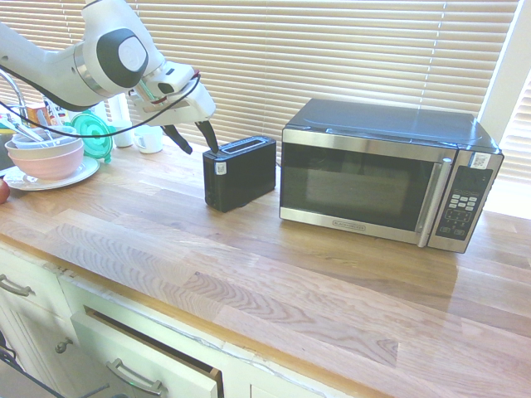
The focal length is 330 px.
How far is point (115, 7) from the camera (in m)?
0.540
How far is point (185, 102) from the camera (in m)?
0.653
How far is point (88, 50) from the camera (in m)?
0.500
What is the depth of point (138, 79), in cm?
54.6
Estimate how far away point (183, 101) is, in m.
0.653
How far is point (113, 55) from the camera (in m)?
0.501
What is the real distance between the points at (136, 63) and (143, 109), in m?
0.199
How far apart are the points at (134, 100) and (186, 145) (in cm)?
14.9
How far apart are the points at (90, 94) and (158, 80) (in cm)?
12.3
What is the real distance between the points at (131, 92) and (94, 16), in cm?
20.1
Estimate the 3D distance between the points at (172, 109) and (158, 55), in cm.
10.8
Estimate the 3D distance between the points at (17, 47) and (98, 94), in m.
0.118
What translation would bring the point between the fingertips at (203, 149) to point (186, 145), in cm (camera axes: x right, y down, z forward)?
-4.3, -1.1, 0.6
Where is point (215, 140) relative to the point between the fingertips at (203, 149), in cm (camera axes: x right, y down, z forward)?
3.4, -1.4, -4.2
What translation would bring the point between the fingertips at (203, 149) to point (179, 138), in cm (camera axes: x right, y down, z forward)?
-5.5, -2.6, -1.2
